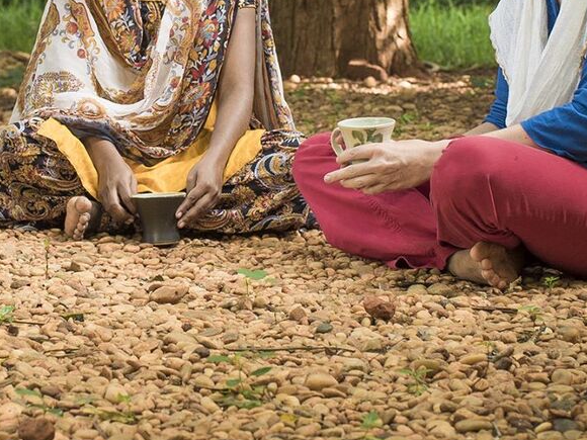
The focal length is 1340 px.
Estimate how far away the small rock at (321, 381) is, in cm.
289.3
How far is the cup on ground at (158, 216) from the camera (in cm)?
442.2
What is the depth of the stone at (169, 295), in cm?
365.0
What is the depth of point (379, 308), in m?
3.447
